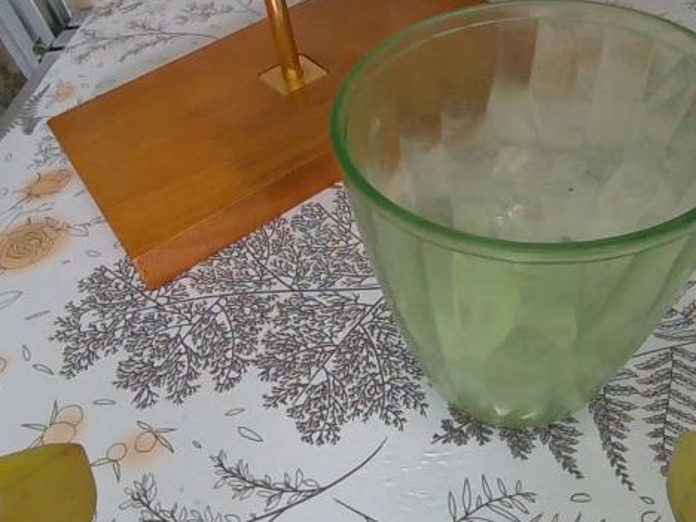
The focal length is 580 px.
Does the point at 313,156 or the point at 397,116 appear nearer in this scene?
the point at 397,116

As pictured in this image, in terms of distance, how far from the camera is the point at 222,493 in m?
0.17

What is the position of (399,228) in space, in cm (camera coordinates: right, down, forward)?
(0.9, -0.6, 10.2)

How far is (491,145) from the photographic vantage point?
0.522 feet

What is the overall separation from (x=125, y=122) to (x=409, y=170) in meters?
0.17

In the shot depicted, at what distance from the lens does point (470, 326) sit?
0.12 m

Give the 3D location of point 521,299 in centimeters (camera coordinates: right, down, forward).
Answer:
(3.1, 0.7, 10.1)

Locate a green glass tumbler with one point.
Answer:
[542, 195]

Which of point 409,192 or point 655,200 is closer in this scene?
point 655,200

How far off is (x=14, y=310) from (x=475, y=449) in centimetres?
18.2

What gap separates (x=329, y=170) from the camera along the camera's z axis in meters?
0.24

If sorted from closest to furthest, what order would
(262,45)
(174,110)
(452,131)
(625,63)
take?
(625,63), (452,131), (174,110), (262,45)

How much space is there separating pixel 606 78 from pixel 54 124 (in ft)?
0.81

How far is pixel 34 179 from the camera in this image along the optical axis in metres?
0.28

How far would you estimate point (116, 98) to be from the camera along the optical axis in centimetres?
28.3

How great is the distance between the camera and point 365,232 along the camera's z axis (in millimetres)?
121

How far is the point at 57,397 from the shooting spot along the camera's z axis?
0.651 feet
